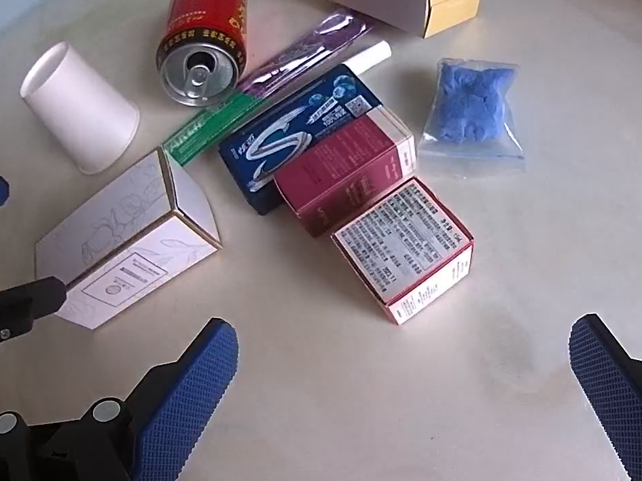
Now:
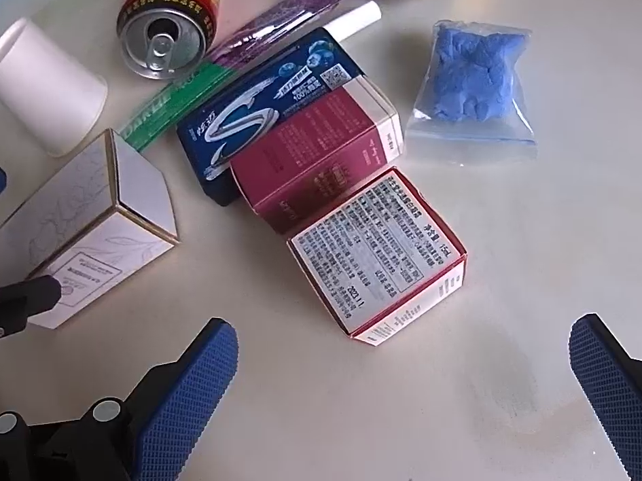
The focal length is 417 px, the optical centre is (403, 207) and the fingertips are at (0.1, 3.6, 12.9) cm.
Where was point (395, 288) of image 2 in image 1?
[420, 267]
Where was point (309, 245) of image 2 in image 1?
[350, 237]
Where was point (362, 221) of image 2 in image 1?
[391, 217]
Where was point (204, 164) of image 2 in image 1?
[247, 178]
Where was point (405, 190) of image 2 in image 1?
[424, 194]
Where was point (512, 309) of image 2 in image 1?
[512, 292]
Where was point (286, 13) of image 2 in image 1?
[307, 50]
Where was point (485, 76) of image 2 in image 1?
[482, 104]
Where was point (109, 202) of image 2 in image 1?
[167, 207]
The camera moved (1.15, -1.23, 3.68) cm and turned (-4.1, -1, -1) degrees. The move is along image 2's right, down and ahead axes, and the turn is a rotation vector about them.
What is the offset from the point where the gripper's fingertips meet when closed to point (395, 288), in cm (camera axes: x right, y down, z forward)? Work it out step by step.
Match in image 1: (420, 267)
Lens distortion: small
Corrected for the turn = (420, 267) rotated by (4.1, 1, 1) degrees = (426, 237)
Shift in y = 237 - 288 = -51 px
Pixels from centre = 237 - 207 = 30 px
Depth = (focal length × move down - pixels from centre × move ahead) / shift = (417 × (-1.23) - 30 × 3.68) / (-51) = (-512.91 - 110.4) / (-51) = -623.31 / (-51) = 12.2 cm
Right of the camera = (x - centre x) × depth / focal length = (395 - 403) × 12.2 / 417 = -0.2 cm
Down from the camera = (y - centre y) × depth / focal length = (288 - 207) × 12.2 / 417 = 2.4 cm
From the fingertips = (right, down, depth) - fingertips = (-0.2, 2.4, 12.2) - (0.1, 3.6, 12.9) = (-0.3, -1.2, -0.7) cm
Would closing now pinch that exact spot? maybe
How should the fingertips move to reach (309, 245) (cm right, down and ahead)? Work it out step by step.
Match in image 1: (350, 237)
Lens distortion: small
Corrected for the turn = (350, 237) rotated by (4.1, 1, 1) degrees = (357, 206)
Shift in x = 357 - 309 = 48 px
Pixels from centre = 357 - 403 = -46 px
Depth = (focal length × move right - pixels from centre × move ahead) / shift = (417 × 1.15 - (-46) × 3.68) / 48 = (479.55 - (-169.28)) / 48 = 648.83 / 48 = 13.5 cm
Right of the camera = (x - centre x) × depth / focal length = (309 - 403) × 13.5 / 417 = -3.0 cm
Down from the camera = (y - centre y) × depth / focal length = (245 - 207) × 13.5 / 417 = 1.2 cm
From the fingertips = (right, down, depth) - fingertips = (-3.0, 1.2, 13.5) - (0.1, 3.6, 12.9) = (-3.1, -2.4, 0.6) cm
Would closing now pinch that exact spot? no
